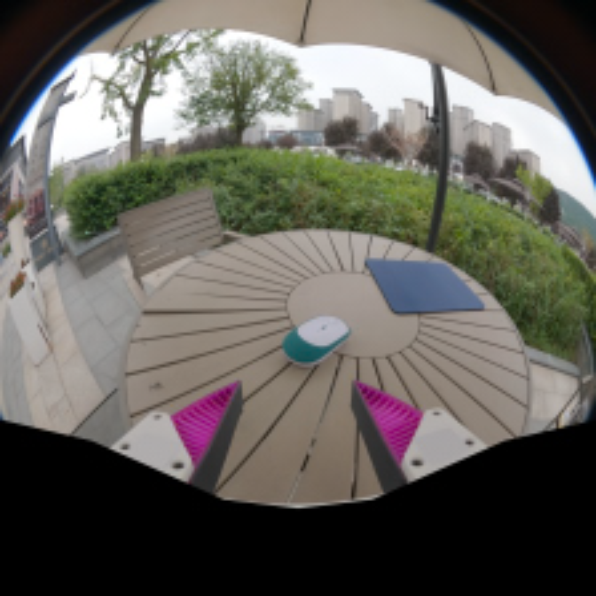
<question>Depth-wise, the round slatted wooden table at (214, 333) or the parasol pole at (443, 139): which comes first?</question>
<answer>the round slatted wooden table</answer>
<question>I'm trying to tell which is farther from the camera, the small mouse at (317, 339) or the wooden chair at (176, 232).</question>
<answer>the wooden chair</answer>
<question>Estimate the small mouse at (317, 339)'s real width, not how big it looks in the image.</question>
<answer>roughly 4.9 centimeters</answer>
